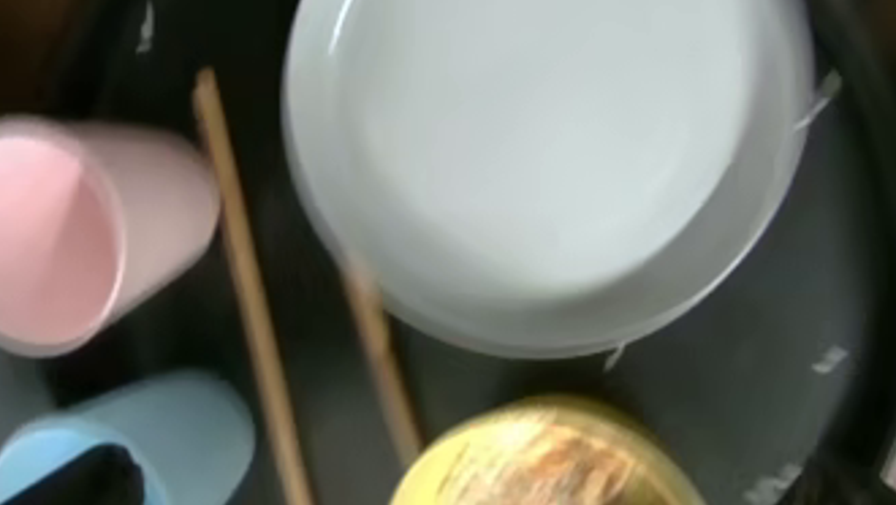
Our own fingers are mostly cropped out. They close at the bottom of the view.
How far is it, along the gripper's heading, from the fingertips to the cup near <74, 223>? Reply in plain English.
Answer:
About 22 centimeters, forward only.
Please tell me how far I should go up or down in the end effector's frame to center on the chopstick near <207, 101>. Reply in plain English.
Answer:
It's 6 centimeters down.
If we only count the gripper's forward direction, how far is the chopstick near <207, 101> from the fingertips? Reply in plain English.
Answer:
Looks like 27 centimeters.
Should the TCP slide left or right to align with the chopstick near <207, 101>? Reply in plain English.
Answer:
I'd say left.
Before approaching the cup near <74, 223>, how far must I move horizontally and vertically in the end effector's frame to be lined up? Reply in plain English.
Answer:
It's 15 centimeters left and 9 centimeters down.
